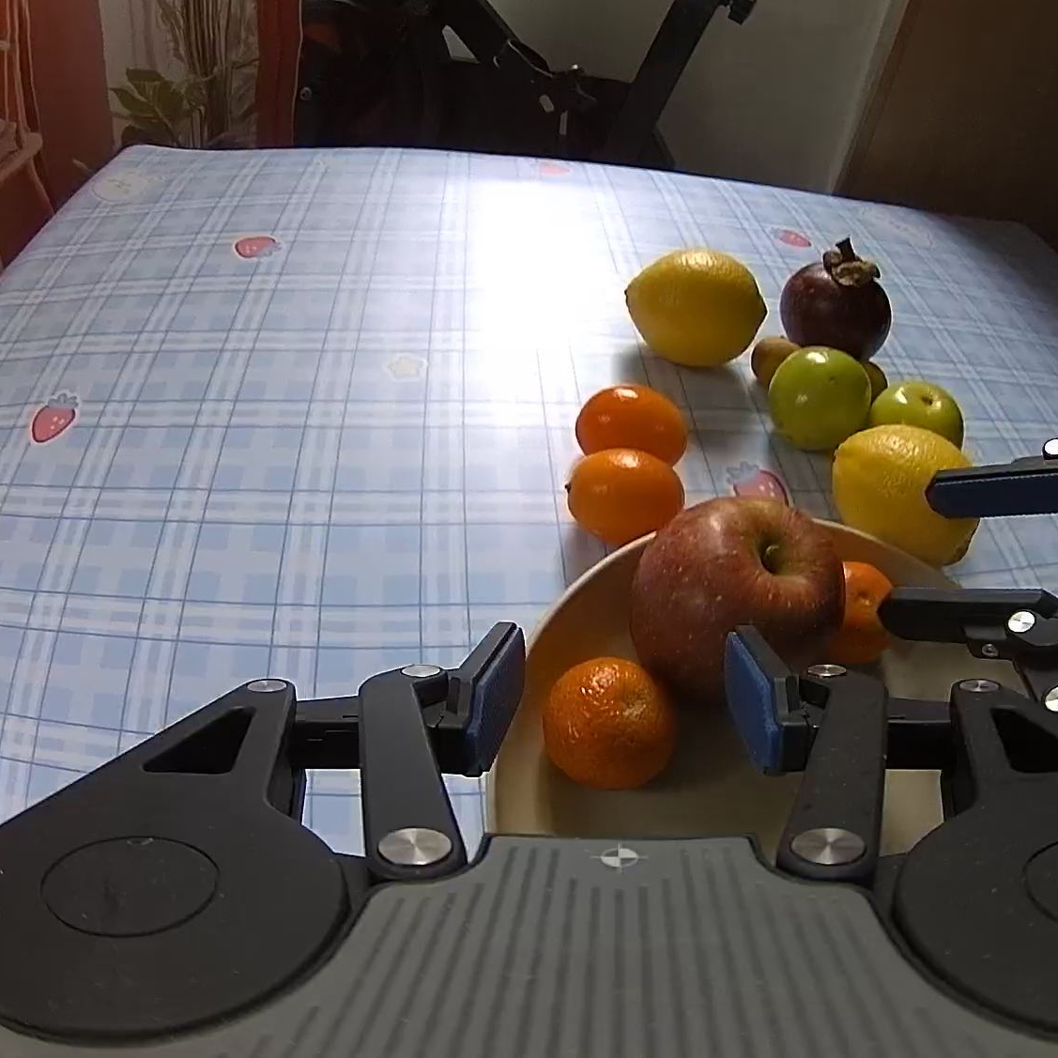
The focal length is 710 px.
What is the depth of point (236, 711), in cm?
8.2
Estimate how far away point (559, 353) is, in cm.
32.7
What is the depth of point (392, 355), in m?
0.306
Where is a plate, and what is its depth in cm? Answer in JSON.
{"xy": [575, 627], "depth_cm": 20.4}
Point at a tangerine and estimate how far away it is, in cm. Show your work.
Position in the image: (608, 721)
Endpoints: (542, 723), (677, 723)
Span in the image = 677 - 542 = 135 px
Actual span ≈ 3.6 cm
Distance = focal length × actual span / span in the image = 710 × 3.6 / 135 = 18.9 cm
